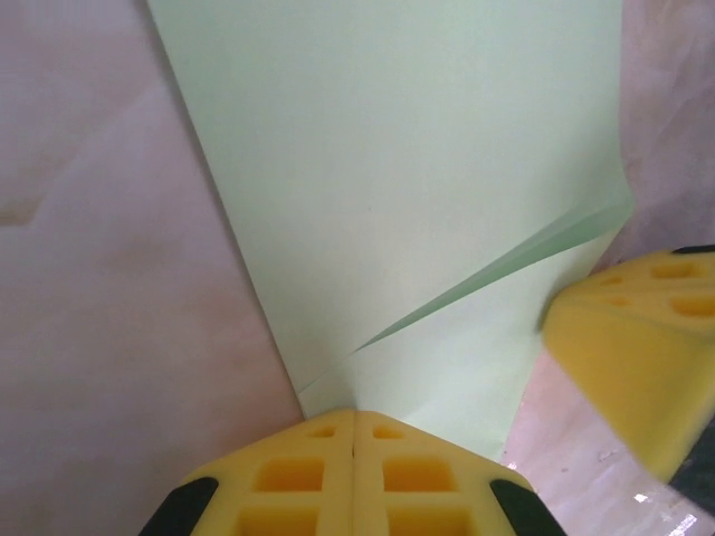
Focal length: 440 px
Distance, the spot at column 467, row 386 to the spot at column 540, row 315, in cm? About 2.7 centimetres.
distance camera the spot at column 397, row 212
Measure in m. About 0.084 metres.
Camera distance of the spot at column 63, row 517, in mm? About 71 millimetres.
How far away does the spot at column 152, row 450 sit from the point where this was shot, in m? About 0.075 metres.
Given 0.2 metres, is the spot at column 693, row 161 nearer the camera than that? Yes.
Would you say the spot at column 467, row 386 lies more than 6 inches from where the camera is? No.
